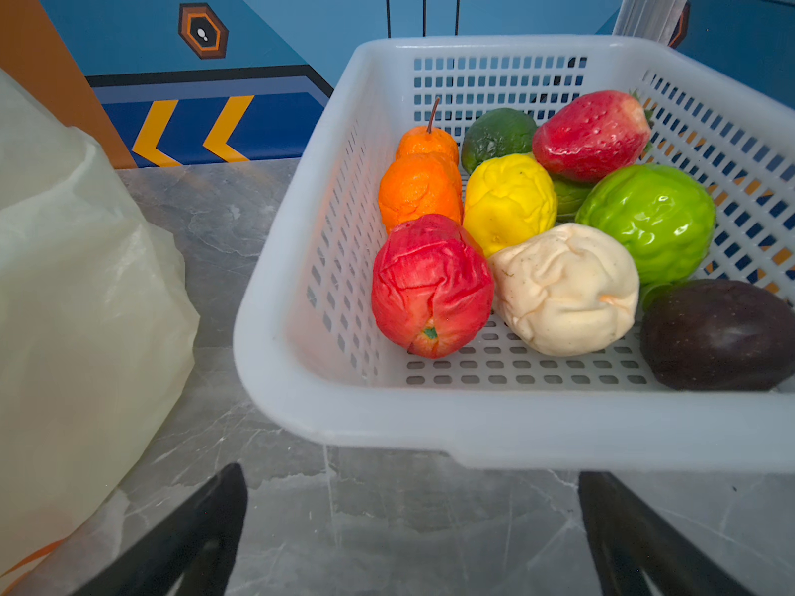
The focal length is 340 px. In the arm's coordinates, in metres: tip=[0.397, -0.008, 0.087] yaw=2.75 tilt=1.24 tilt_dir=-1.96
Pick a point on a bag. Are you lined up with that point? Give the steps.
Bag: pixel (39, 309)
Going straight down, the gripper lands at: (408, 479)
Error right in the image ≈ -0.122 m
Error up in the image ≈ 0.044 m
Image right, in the arm's axes = (cos(yaw), sin(yaw)) = (cos(2.75), sin(2.75)) = (-0.924, 0.382)
Image up, in the arm's axes = (-sin(yaw), cos(yaw)) = (-0.382, -0.924)
Move = error right × image right + error up × image up = -0.122 × (-0.924, 0.382) + 0.044 × (-0.382, -0.924) = (0.096, -0.087) m
New position = tip + move = (0.397, -0.008) + (0.096, -0.087) = (0.493, -0.095) m
Distance to move = √(0.096² + (-0.087)²) = 0.130 m
Lined up (within 0.02 m)? 0.130 ≥ 0.02, so no
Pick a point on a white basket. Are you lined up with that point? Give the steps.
White basket: pixel (514, 428)
Going straight down, the gripper lands at: (408, 479)
Error right in the image ≈ 0.025 m
Error up in the image ≈ 0.003 m
Image right, in the arm's axes = (cos(yaw), sin(yaw)) = (cos(2.75), sin(2.75)) = (-0.924, 0.382)
Image up, in the arm's axes = (-sin(yaw), cos(yaw)) = (-0.382, -0.924)
Move = error right × image right + error up × image up = 0.025 × (-0.924, 0.382) + 0.003 × (-0.382, -0.924) = (-0.024, 0.007) m
New position = tip + move = (0.397, -0.008) + (-0.024, 0.007) = (0.373, -0.001) m
Distance to move = √((-0.024)² + 0.007²) = 0.025 m
Lined up (within 0.02 m)? 0.025 ≥ 0.02, so no
